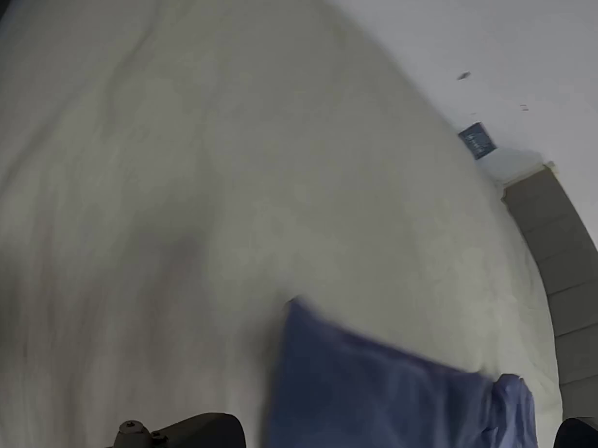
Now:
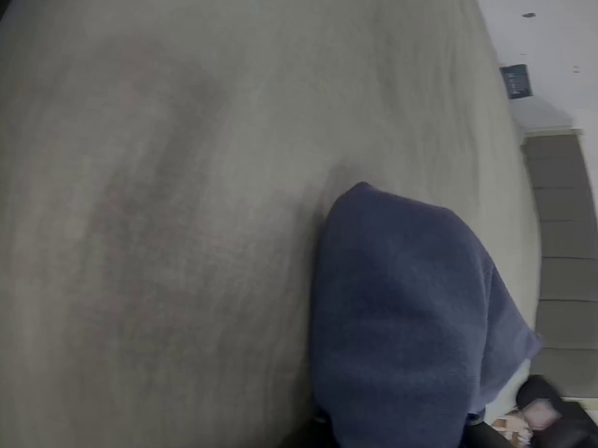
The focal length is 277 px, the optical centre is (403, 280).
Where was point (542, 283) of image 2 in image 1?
[555, 319]
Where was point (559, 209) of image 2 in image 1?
[552, 244]
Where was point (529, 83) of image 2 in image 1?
[489, 137]
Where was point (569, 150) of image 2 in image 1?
[547, 185]
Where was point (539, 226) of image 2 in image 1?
[538, 266]
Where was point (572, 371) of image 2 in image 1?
out of view
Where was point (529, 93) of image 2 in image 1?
[493, 147]
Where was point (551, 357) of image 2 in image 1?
[583, 387]
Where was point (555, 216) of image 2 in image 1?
[550, 252]
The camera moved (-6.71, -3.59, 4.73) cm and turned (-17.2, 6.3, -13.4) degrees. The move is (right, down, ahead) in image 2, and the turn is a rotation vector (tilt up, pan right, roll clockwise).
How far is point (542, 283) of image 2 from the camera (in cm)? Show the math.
In image 1: (555, 319)
Lens distortion: too large to triangulate
Estimated depth ≈ 89.0 cm
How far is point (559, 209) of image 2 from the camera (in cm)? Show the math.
In image 1: (552, 244)
Lens distortion: too large to triangulate
Estimated depth ≈ 94.0 cm
